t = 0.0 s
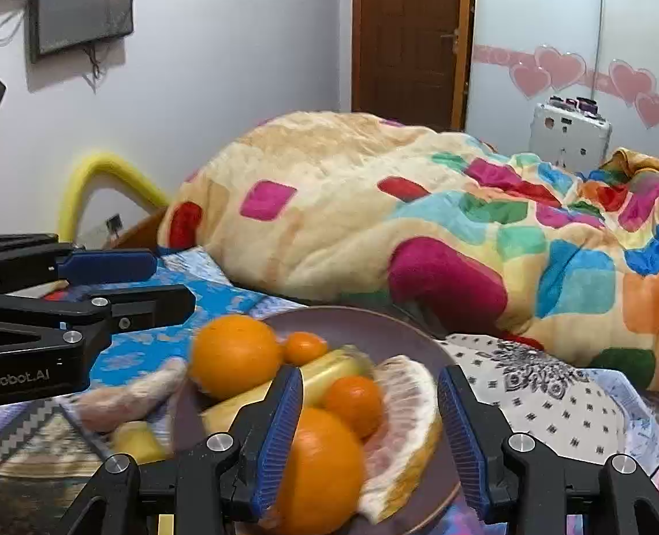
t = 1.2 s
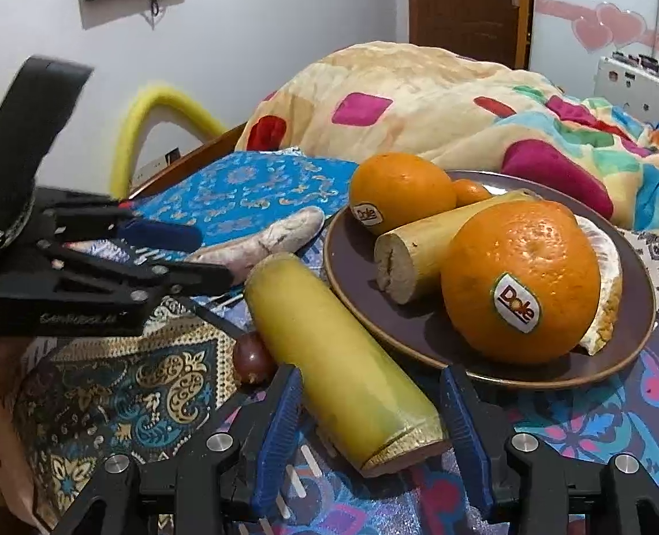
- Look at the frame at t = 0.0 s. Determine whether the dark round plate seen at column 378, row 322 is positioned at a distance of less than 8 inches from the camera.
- nope
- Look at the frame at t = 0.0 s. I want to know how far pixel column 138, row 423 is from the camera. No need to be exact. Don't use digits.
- seven inches
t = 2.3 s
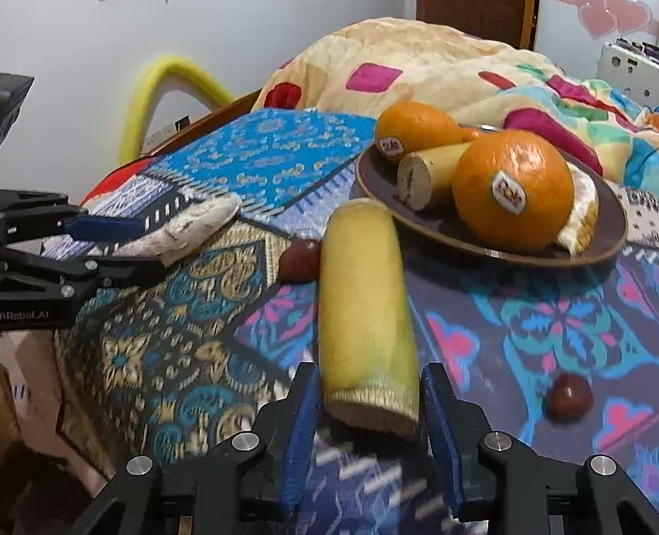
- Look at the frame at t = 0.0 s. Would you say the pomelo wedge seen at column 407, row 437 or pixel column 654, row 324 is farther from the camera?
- pixel column 654, row 324
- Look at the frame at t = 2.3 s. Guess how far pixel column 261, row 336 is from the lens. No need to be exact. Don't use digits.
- six inches
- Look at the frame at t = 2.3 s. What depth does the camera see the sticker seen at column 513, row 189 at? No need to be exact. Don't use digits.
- six inches
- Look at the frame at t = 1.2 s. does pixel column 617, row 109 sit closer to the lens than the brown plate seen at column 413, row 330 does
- nope
